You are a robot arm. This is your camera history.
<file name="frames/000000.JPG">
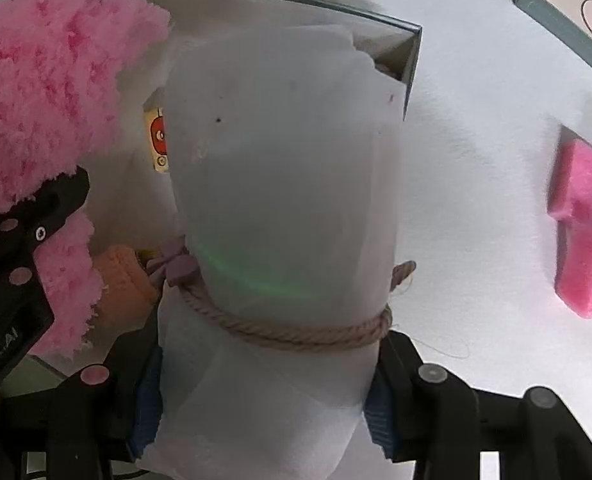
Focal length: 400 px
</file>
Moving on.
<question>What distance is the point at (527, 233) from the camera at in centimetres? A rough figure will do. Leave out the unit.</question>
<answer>30</answer>
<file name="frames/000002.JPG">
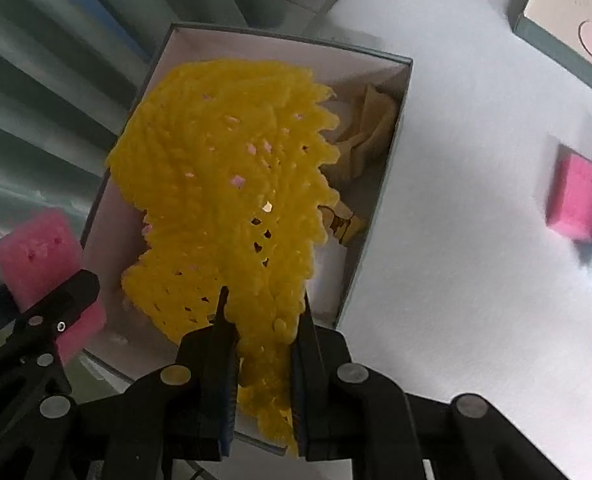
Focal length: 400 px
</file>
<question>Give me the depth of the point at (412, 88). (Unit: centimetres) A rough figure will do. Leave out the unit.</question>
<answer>34</answer>
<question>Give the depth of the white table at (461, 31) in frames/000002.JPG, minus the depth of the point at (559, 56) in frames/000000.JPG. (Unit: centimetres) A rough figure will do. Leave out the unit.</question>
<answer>5</answer>
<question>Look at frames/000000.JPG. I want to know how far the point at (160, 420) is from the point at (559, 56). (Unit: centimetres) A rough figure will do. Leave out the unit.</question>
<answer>42</answer>
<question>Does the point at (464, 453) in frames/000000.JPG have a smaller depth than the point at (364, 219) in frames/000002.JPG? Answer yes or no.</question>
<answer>yes</answer>
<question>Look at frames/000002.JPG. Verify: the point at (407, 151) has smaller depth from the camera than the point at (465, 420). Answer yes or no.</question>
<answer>no</answer>
